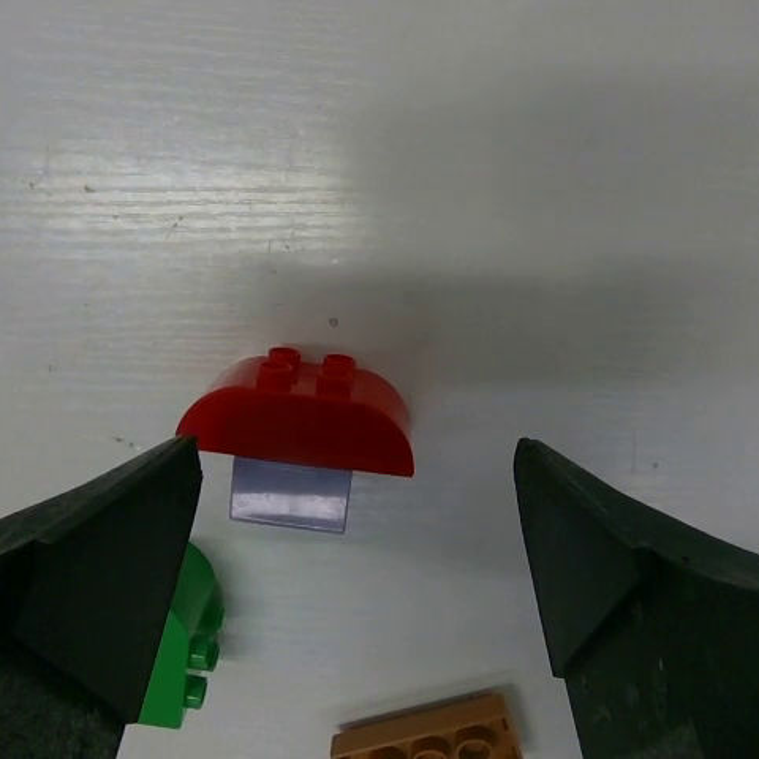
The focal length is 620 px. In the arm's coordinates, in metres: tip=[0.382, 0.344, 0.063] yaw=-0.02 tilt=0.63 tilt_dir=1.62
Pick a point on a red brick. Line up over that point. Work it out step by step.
Red brick: pixel (298, 415)
Where the gripper would land: (358, 439)
Gap right in the picture: about -0.015 m
Gap up in the picture: about 0.007 m
Picture right, in the arm's axes = (cos(yaw), sin(yaw)) = (cos(-0.02), sin(-0.02)) = (1.000, -0.020)
Picture up, in the arm's axes = (-sin(yaw), cos(yaw)) = (0.020, 1.000)
Move = gap right * picture right + gap up * picture up = -0.015 * (1.000, -0.020) + 0.007 * (0.020, 1.000) = (-0.015, 0.007) m
Target = tip + move = (0.382, 0.344) + (-0.015, 0.007) = (0.367, 0.351) m
Length of the move = sqrt((-0.015)^2 + 0.007^2) = 0.017 m
Lined up already (within 0.02 m)? 0.017 < 0.02, so yes
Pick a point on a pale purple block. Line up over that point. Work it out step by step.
Pale purple block: pixel (291, 494)
Where the gripper would land: (358, 439)
Gap right in the picture: about -0.018 m
Gap up in the picture: about -0.015 m
Picture right, in the arm's axes = (cos(yaw), sin(yaw)) = (cos(-0.02), sin(-0.02)) = (1.000, -0.020)
Picture up, in the arm's axes = (-sin(yaw), cos(yaw)) = (0.020, 1.000)
Move = gap right * picture right + gap up * picture up = -0.018 * (1.000, -0.020) + (-0.015) * (0.020, 1.000) = (-0.018, -0.015) m
Target = tip + move = (0.382, 0.344) + (-0.018, -0.015) = (0.364, 0.329) m
Length of the move = sqrt((-0.018)^2 + (-0.015)^2) = 0.023 m
Lined up already (within 0.02 m)? 0.023 >= 0.02, so no
